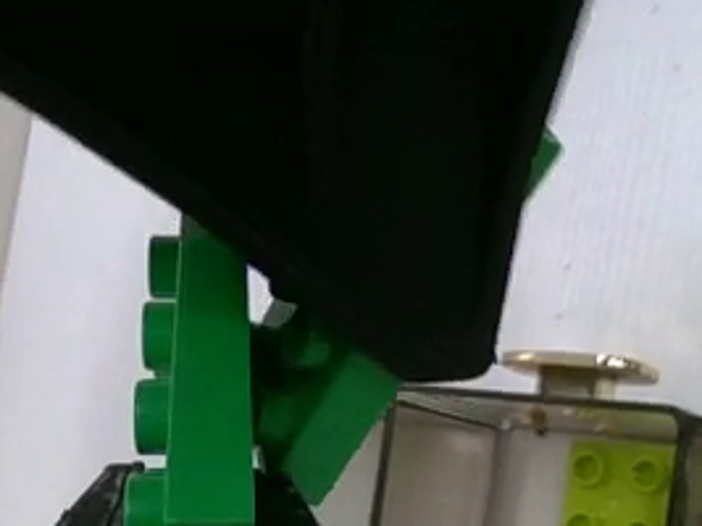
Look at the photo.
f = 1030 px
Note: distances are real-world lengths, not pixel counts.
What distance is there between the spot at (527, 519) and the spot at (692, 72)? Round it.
About 14 cm

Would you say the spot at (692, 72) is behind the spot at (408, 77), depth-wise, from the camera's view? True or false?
True

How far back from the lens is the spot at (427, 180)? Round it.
About 11 cm

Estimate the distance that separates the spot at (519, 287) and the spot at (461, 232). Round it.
About 22 cm

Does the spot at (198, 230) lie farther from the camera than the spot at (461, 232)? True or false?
True

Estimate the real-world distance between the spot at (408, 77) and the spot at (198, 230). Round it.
About 5 cm

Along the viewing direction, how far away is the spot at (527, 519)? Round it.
About 31 cm

